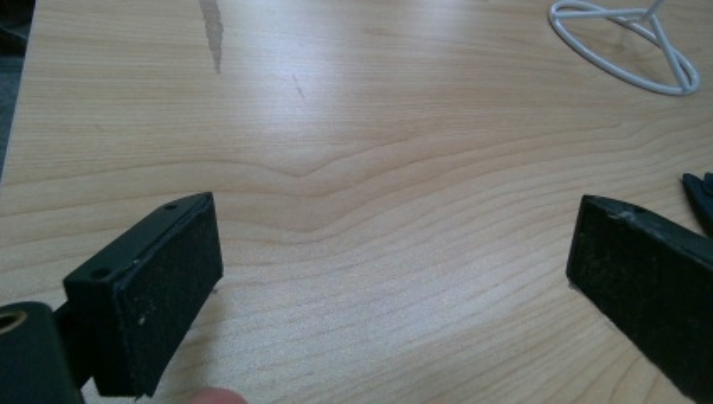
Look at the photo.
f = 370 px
- Check if the spot at pixel <695, 317> is closer to camera than the spot at pixel <639, 108>. True or false?
- true
- Check if the spot at pixel <296, 103> is closer to camera than the spot at pixel <564, 281>. True or false?
- false
- How far off is the spot at pixel <261, 202> from whoever took this picture?
- 13.0 cm or so.
- How far off is the spot at pixel <261, 202> from the spot at pixel <446, 308>?
- Just about 7.4 cm.
- Find the distance between the spot at pixel <446, 308> and the camera.
- Somewhere near 12.3 cm.
- distance camera the spot at pixel <39, 231>
- Its depth is about 10.5 cm.
- How long would a straight line from the spot at pixel <639, 108> to the spot at pixel <39, 231> be?
- It comes to 34.1 cm.
- Please give distance of the spot at pixel <296, 103> from the spot at pixel <564, 281>.
- I get 13.5 cm.
